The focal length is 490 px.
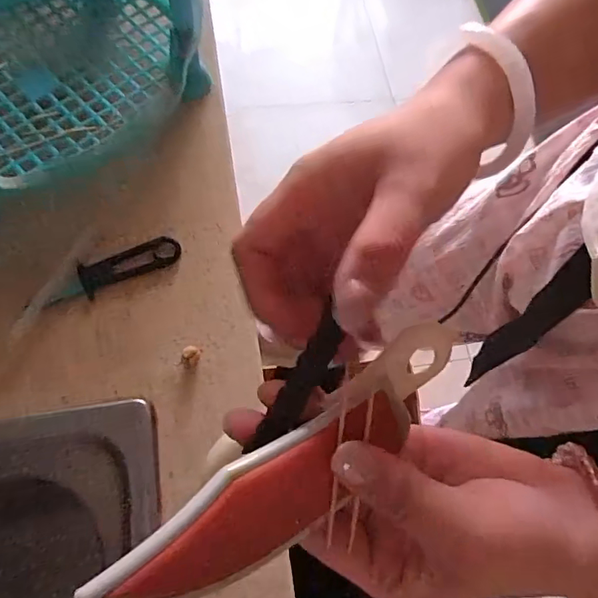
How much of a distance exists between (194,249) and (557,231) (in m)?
0.271

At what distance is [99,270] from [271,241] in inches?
8.01

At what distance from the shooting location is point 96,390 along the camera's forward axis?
0.318 m

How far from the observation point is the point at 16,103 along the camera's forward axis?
0.386 metres

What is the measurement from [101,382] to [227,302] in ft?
0.331

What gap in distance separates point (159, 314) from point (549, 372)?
30.6 cm

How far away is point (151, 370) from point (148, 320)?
0.122 ft

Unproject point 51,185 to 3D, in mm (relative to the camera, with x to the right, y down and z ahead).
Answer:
(-177, -81, 351)

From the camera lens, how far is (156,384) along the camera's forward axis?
1.068 ft

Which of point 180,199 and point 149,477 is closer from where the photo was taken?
point 149,477

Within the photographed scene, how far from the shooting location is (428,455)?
0.682ft

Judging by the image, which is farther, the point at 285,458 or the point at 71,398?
the point at 71,398

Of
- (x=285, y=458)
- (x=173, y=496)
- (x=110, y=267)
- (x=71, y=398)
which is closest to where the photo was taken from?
(x=285, y=458)

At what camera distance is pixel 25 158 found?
1.200ft

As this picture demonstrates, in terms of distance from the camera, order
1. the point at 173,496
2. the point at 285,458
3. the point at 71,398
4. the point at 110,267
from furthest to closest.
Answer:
1. the point at 110,267
2. the point at 71,398
3. the point at 173,496
4. the point at 285,458

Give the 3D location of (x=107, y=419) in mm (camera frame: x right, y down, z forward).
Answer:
(-121, 76, 309)

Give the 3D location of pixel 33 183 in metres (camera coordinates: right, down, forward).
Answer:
(-0.187, -0.081, 0.346)

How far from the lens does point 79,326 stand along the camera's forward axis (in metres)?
0.336

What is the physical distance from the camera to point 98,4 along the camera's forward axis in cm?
43.6

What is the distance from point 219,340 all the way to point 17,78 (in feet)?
0.890

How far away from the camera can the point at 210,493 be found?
0.149m

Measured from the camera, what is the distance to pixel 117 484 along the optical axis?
0.942 feet
